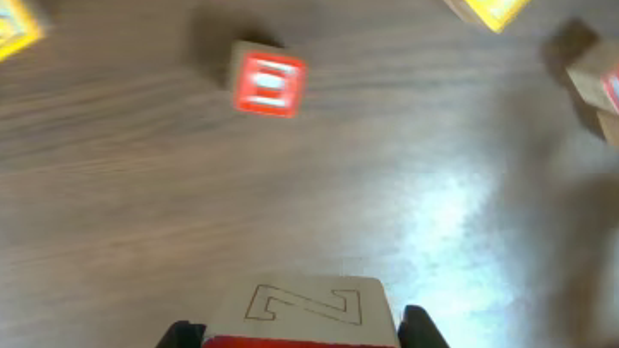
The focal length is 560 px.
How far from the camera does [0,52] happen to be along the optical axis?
0.24 metres

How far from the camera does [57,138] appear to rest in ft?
0.95

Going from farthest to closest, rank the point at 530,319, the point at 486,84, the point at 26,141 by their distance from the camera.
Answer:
the point at 530,319, the point at 486,84, the point at 26,141

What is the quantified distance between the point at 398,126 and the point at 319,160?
5.3 cm

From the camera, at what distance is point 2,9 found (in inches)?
9.08

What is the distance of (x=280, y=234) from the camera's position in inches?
13.76

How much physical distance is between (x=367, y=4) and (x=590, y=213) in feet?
0.78

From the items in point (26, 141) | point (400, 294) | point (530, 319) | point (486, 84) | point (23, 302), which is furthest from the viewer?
point (530, 319)

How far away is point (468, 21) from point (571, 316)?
0.879 feet

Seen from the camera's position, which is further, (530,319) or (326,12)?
(530,319)

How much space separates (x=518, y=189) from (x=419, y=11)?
0.489 ft

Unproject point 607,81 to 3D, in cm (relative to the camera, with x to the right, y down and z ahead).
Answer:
(17.7, -5.5, 33.5)

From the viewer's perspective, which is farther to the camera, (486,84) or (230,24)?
(486,84)

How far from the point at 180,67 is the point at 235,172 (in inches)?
2.72

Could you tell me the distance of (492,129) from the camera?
0.36m

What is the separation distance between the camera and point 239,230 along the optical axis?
0.34m

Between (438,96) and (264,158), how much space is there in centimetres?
11.2

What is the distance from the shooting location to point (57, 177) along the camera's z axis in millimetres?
297

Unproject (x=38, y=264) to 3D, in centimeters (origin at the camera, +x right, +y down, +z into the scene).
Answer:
(-15.5, 5.2, 31.3)

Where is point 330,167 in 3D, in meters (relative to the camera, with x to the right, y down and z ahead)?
(0.012, -0.004, 0.340)

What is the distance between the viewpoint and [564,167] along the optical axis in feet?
1.28

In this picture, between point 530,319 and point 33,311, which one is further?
point 530,319

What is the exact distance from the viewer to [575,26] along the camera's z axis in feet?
1.15
